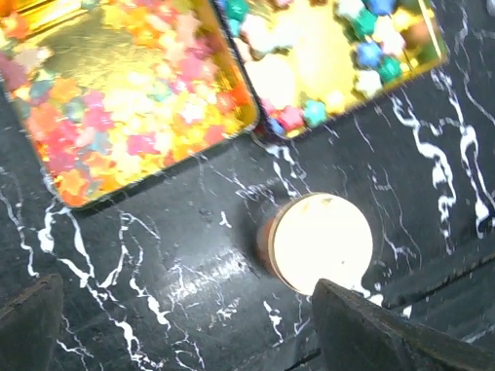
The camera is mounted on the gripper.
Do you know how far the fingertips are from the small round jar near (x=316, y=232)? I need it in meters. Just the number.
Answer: 0.210
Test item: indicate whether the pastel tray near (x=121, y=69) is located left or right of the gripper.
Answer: left
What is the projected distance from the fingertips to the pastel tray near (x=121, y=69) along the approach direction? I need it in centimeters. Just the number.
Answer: 25.5
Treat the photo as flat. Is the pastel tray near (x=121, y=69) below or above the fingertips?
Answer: above
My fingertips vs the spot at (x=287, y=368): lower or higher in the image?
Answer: higher
